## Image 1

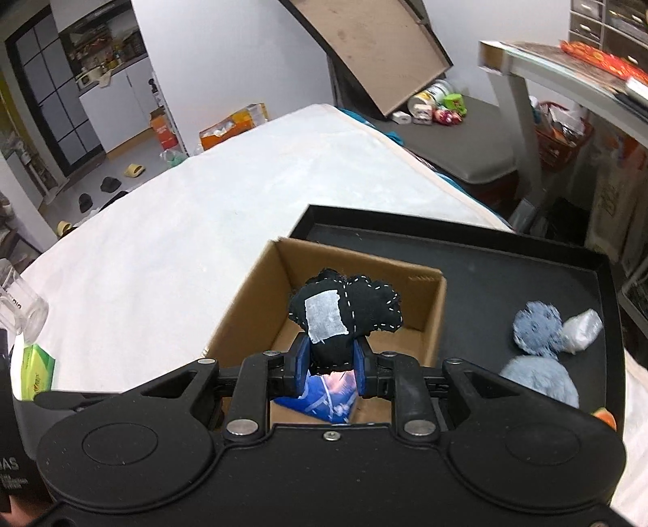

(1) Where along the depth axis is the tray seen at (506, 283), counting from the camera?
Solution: 310 millimeters
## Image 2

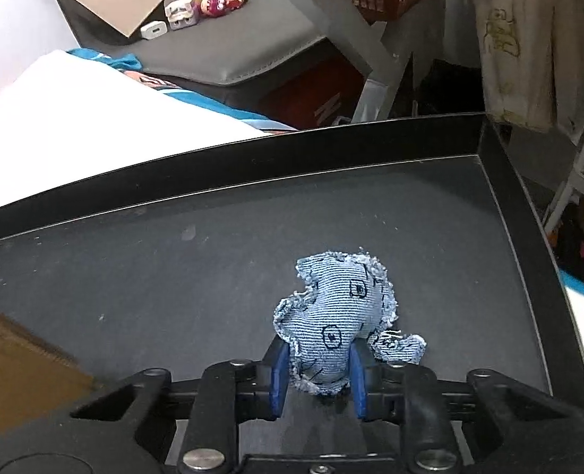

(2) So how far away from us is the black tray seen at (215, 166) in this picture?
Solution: 244 millimeters
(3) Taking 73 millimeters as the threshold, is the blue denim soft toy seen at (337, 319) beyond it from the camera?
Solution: yep
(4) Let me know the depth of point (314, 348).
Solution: 125 millimeters
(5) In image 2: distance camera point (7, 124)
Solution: 443 millimeters
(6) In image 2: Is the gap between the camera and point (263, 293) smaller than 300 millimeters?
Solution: yep
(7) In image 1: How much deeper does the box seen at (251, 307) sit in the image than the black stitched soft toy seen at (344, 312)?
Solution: 126 millimeters
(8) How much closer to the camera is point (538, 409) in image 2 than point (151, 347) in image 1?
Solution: 263 millimeters
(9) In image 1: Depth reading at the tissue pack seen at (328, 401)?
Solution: 242 millimeters
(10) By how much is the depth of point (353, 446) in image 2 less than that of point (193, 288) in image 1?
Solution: 226 millimeters
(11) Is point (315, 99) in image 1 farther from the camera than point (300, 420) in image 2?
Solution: yep
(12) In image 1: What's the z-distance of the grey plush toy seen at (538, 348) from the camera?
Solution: 248 millimeters
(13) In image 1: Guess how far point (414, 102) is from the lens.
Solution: 662 millimeters
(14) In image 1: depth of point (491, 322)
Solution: 287 millimeters
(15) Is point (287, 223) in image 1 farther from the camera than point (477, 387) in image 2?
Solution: yep
